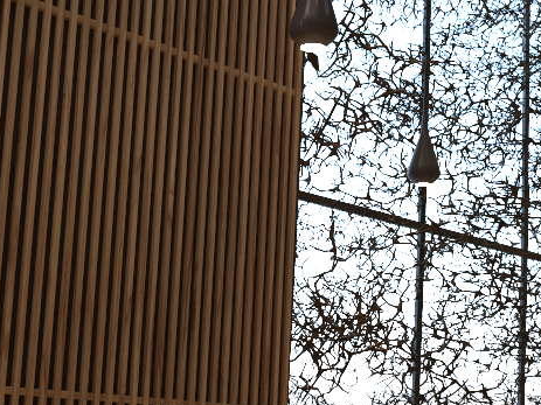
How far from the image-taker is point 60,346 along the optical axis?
497cm

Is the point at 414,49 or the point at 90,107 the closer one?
the point at 90,107

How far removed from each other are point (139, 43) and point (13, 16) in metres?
0.77

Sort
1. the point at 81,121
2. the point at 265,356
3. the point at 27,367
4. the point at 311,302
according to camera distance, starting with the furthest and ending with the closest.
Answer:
the point at 311,302 > the point at 265,356 > the point at 81,121 > the point at 27,367

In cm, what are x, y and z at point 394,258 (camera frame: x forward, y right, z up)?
(764, 89, -41)

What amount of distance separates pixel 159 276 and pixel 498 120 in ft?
12.9

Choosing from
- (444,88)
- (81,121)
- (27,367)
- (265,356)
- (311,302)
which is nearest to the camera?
(27,367)

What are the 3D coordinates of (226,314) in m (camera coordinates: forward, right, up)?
(5.79, -0.25, -0.63)

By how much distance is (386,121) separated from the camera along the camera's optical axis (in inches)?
305

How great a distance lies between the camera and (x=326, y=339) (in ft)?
21.0

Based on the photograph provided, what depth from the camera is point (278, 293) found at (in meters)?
6.09

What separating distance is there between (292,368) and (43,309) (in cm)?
225

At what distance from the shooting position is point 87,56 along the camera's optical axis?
5.30 meters

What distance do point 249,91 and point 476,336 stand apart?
3.07 metres

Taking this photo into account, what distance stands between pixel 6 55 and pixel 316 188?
273cm

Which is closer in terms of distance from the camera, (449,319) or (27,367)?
(27,367)

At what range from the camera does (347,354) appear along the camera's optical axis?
6.50 meters

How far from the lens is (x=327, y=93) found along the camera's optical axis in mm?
7326

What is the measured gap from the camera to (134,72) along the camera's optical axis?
5.51 m

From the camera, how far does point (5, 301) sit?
4.80 metres

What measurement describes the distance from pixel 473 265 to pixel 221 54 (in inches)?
117

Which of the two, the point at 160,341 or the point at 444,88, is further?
the point at 444,88

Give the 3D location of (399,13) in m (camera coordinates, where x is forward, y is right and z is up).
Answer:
(8.01, 0.95, 1.41)
